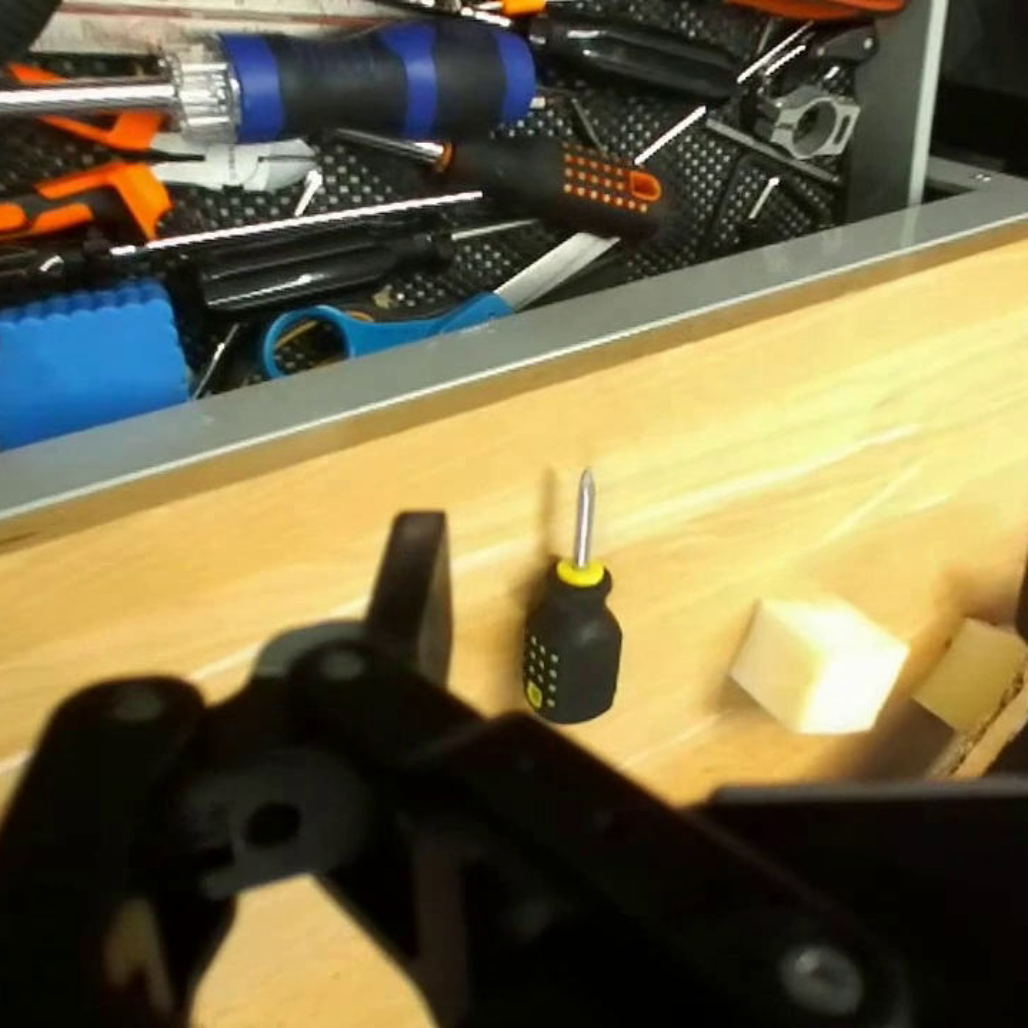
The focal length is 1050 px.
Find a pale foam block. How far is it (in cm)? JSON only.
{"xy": [817, 666], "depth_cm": 44.1}
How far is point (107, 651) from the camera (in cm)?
29.0
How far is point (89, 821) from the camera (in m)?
0.086
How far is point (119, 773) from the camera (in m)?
0.092
